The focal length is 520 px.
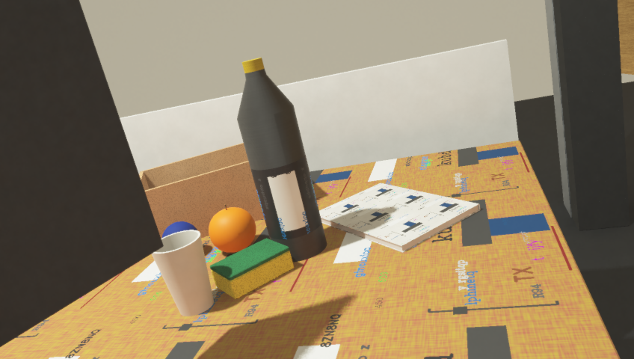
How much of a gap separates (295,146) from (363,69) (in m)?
0.609

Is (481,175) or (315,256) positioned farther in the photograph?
(481,175)

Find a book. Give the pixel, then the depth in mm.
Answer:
(396, 215), 864 mm

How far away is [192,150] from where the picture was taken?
59.50 inches

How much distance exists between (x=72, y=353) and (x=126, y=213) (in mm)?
256

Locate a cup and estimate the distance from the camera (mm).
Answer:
(185, 271), 696 mm

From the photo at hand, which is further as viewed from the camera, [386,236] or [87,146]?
[386,236]

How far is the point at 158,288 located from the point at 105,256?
11.45 inches

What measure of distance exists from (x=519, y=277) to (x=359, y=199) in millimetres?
398

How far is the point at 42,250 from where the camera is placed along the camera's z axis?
503 mm

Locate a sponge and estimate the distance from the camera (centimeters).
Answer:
[251, 268], 74.4 centimeters

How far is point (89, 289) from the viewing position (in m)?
0.542

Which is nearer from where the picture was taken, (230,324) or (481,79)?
(230,324)

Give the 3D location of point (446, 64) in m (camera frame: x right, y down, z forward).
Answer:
(0.316, -0.280, 1.265)

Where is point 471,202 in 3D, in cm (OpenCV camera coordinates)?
(25.2, 3.7, 84.7)

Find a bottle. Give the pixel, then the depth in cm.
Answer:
(279, 164), 76.4 cm

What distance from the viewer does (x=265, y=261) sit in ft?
2.481

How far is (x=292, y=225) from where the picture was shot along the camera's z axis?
79.1cm

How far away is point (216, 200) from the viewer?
0.997m

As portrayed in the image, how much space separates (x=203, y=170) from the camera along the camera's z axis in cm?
117.0

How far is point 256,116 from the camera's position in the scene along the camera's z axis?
0.744 meters
